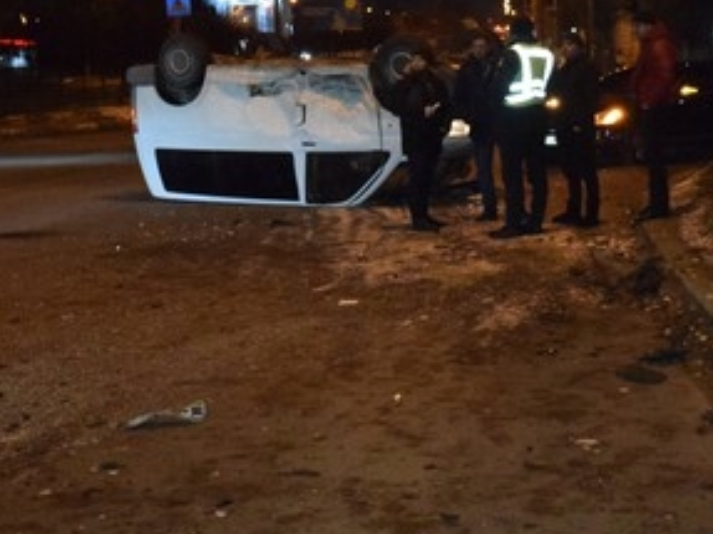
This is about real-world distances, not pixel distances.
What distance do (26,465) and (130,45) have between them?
72.4 m

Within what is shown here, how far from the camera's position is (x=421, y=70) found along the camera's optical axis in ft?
45.7

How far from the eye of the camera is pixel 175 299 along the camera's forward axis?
11130 millimetres

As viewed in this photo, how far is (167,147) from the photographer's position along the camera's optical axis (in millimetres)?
15864

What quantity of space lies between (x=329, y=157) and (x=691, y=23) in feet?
73.6

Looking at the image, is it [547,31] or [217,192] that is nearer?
[217,192]

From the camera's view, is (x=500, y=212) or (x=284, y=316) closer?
(x=284, y=316)

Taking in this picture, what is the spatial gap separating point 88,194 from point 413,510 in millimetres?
13784

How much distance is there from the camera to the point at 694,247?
1199 cm

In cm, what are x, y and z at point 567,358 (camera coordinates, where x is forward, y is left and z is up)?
(881, -118, -51)

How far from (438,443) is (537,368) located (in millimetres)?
1646

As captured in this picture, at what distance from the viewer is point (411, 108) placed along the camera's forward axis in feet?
46.2

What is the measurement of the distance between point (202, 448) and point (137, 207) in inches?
415

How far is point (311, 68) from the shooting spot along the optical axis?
577 inches

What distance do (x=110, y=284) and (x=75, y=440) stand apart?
467 centimetres

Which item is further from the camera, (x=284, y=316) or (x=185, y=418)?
(x=284, y=316)

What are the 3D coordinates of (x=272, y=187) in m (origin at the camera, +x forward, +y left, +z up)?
(15.30, 0.82, 0.78)

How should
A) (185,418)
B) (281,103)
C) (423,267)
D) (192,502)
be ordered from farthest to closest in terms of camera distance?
(281,103)
(423,267)
(185,418)
(192,502)

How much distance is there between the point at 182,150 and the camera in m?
15.8

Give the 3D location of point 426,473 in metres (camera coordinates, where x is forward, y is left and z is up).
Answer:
(6.57, -0.29, -0.84)

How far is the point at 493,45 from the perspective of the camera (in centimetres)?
1344

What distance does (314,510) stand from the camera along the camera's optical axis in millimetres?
6105

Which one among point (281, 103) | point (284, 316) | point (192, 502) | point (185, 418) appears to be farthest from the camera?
point (281, 103)
